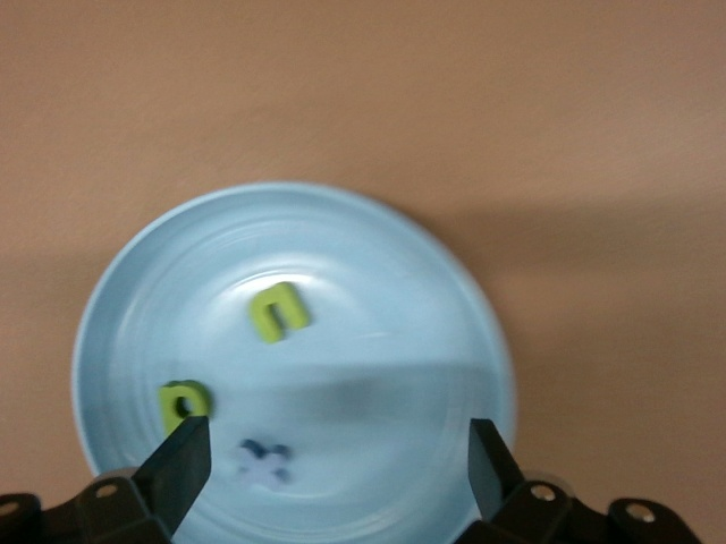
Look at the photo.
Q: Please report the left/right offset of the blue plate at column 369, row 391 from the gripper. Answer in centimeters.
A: Right: 1.1 centimeters
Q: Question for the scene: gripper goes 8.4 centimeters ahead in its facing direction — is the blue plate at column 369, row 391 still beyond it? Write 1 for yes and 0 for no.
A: 0
